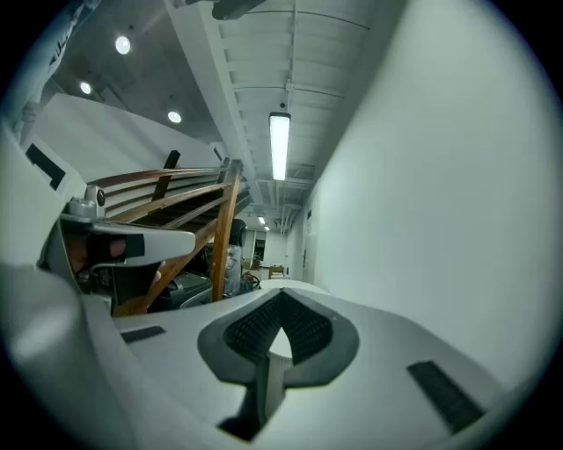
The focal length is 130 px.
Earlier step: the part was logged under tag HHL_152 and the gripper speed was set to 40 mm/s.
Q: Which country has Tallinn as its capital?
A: Estonia
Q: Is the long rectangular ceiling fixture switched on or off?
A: Switched on
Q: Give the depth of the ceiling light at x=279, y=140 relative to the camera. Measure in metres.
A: Roughly 1.21 m
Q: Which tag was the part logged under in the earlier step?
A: The part was logged under tag HHL_152.
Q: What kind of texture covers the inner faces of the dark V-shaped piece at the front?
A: A fine grid-like texture
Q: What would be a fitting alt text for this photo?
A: Fisheye view over a gripper beside a white wall
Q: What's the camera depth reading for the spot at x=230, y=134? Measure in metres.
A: Roughly 1.29 m
